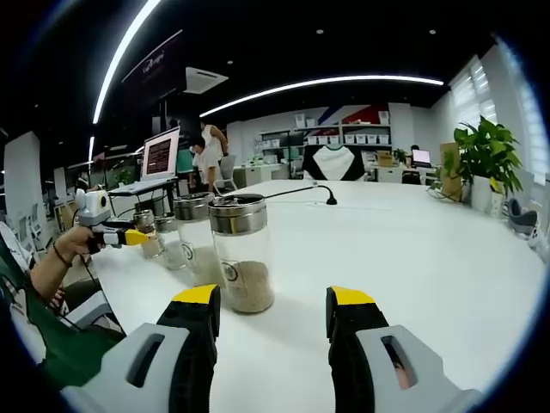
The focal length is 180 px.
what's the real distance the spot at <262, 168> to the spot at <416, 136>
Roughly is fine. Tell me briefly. ~415 centimeters
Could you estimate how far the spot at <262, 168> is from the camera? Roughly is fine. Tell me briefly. Looks like 355 centimeters.
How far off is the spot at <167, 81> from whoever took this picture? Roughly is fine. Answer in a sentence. It's about 55 centimeters away.
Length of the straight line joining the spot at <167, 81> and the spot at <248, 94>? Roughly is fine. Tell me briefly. Best guess: 380 centimeters.
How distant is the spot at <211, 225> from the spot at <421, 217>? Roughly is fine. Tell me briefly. Best guess: 52 centimeters.
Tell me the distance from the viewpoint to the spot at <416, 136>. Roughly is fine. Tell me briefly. Depth: 342 centimeters.
